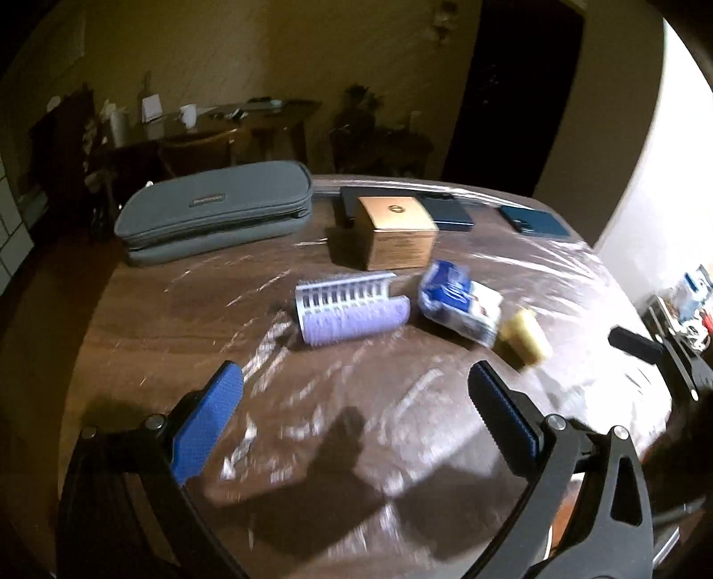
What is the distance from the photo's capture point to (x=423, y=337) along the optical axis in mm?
203

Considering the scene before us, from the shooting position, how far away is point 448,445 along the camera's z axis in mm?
147

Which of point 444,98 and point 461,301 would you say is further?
point 444,98

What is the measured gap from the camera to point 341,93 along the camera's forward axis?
1352mm

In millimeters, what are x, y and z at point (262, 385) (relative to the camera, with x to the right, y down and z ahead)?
(-60, 62, 163)

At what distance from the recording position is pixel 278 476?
4.93 inches

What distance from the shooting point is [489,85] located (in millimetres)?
1148

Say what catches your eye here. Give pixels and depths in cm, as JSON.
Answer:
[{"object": "purple hair roller", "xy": [352, 310], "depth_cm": 17.3}, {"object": "grey zip case", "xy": [214, 209], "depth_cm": 22.0}, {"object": "brown table", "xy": [170, 321], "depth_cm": 18.3}, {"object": "tan box", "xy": [395, 227], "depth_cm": 21.4}, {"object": "blue phone", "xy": [533, 221], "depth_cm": 35.7}, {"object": "blue-and-white tissue pack", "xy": [459, 303], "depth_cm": 18.7}]

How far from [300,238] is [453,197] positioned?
0.686 feet

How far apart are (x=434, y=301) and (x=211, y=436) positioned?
0.526 feet

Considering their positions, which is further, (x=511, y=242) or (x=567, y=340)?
(x=511, y=242)

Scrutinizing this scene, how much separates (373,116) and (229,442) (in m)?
1.777

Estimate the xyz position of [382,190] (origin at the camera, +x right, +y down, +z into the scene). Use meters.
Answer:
(0.035, -0.124, 0.324)

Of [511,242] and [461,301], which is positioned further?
[511,242]

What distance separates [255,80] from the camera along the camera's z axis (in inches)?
49.80

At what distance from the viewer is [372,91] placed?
134.1cm

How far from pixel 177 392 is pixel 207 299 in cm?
8.3

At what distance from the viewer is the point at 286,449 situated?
0.138 meters
